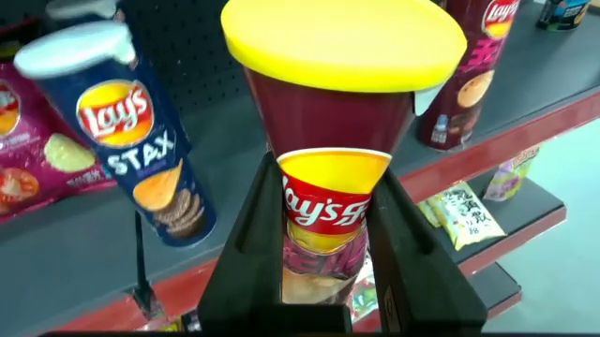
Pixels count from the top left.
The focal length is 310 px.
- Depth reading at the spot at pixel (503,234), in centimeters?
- around 73.5 cm
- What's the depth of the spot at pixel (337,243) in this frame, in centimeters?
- around 11.0 cm
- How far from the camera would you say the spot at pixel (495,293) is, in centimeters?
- around 103.1 cm
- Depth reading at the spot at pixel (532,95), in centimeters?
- around 41.8 cm
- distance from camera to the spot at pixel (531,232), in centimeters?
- around 76.9 cm
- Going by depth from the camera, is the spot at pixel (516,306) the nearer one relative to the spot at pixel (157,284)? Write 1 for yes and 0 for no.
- 0
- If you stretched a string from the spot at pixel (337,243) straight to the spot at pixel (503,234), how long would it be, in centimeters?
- around 79.5 cm
